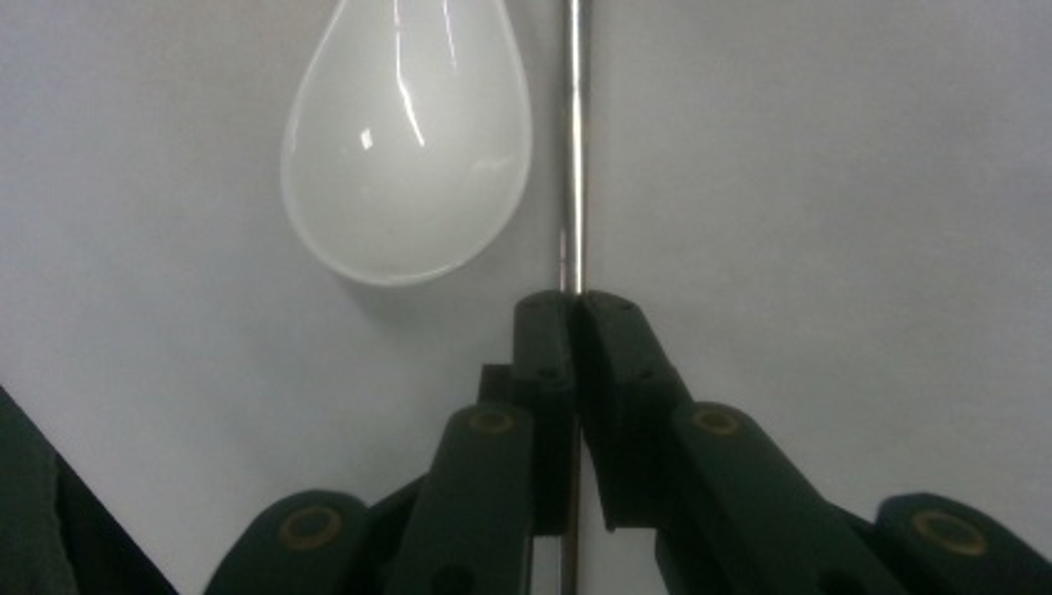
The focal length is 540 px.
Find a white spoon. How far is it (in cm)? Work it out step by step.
Location: (408, 147)
Edge pixels: (284, 142), (529, 142)
Size in the image = 529 - 284 = 245 px
Real size: about 4.5 cm
Depth = focal length * real size / size in the image = 540 * 4.5 / 245 = 9.9 cm
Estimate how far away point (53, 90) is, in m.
0.109
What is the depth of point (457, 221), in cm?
9.3
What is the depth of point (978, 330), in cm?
10.7
